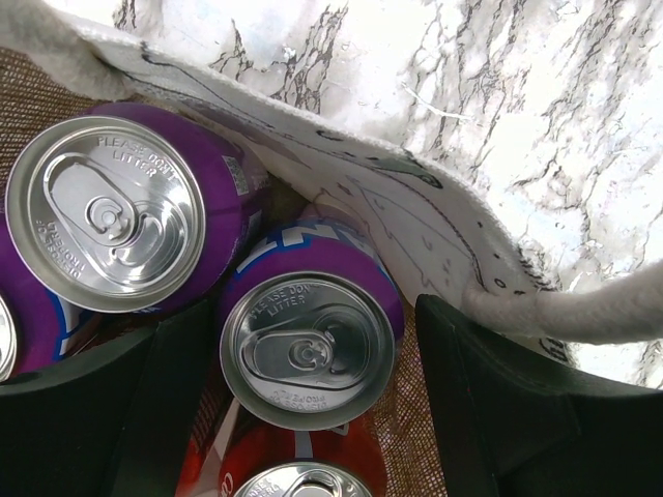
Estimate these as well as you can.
- Depth of the spot at (x=354, y=90) from the viewer (millimeters)? Reply in plain English.
- Looking through the camera, the spot at (x=354, y=90) is about 215 millimeters away.
- Estimate the camera's range to the spot at (x=169, y=339). Report lengths in millimeters. Reply in plain English.
- The camera sees the spot at (x=169, y=339) at a depth of 110 millimeters.
- Is the gap between the camera and the cream handle at (x=580, y=311) smaller than 140 millimeters? Answer yes or no. Answer 'N/A' if you can't see it.
- Yes
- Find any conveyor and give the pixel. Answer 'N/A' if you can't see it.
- N/A
